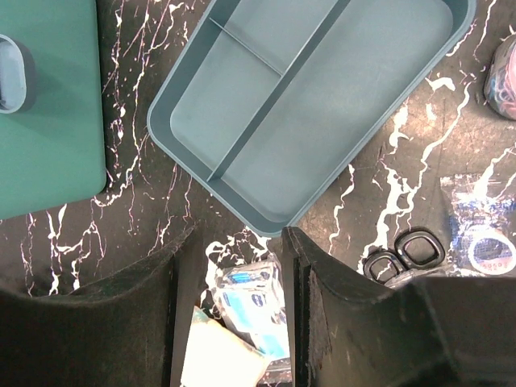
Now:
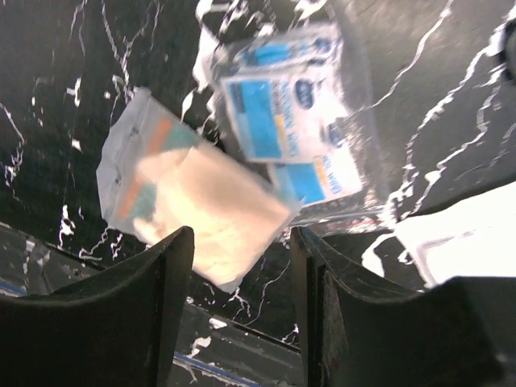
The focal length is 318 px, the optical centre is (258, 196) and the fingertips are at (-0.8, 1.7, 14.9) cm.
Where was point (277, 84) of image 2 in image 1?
[243, 295]
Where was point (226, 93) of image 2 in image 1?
[221, 296]
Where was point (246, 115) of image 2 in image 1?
[231, 307]
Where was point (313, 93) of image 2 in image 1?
[261, 300]
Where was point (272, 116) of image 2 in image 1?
[244, 310]
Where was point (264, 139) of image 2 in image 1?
[242, 320]
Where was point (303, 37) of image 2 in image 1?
[256, 269]
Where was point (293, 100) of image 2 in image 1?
[252, 302]
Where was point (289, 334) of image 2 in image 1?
out of view
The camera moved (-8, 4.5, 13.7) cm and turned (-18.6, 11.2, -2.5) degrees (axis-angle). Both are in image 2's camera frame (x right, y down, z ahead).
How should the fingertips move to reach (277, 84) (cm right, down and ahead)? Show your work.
Match in image 1: (243, 295)
Lens distortion: small
With the camera's turn undone = (243, 295) rotated by (18.6, -11.2, 2.5) degrees = (179, 188)
Shift in y = 188 − 84 = 104 px
Pixels from centre = 188 − 196 = -8 px
Depth = (focal length × move down − pixels from centre × move ahead) ÷ shift = (318 × 4.5 − (-8) × 13.7) ÷ 104 = (1431 − (-109.6)) ÷ 104 = 1540.6 ÷ 104 = 14.8 cm
Right of the camera = (x − centre x) × depth ÷ focal length = (277 − 258) × 14.8 ÷ 318 = 0.9 cm
Down from the camera = (y − centre y) × depth ÷ focal length = (84 − 196) × 14.8 ÷ 318 = -5.2 cm
Offset = (right, down, depth) − fingertips = (0.9, -5.2, 14.8) − (-0.8, 1.7, 14.9) = (1.7, -6.9, -0.1) cm
Between the fingers? no
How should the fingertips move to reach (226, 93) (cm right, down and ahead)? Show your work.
Match in image 1: (221, 296)
Lens distortion: small
With the camera's turn undone = (221, 296) rotated by (18.6, -11.2, 2.5) degrees = (156, 188)
Shift in y = 188 − 93 = 95 px
Pixels from centre = 188 − 196 = -8 px
Depth = (focal length × move down − pixels from centre × move ahead) ÷ shift = (318 × 4.5 − (-8) × 13.7) ÷ 95 = (1431 − (-109.6)) ÷ 95 = 1540.6 ÷ 95 = 16.2 cm
Right of the camera = (x − centre x) × depth ÷ focal length = (226 − 258) × 16.2 ÷ 318 = -1.6 cm
Down from the camera = (y − centre y) × depth ÷ focal length = (93 − 196) × 16.2 ÷ 318 = -5.2 cm
Offset = (right, down, depth) − fingertips = (-1.6, -5.2, 16.2) − (-0.8, 1.7, 14.9) = (-0.8, -6.9, 1.3) cm
Between the fingers? no
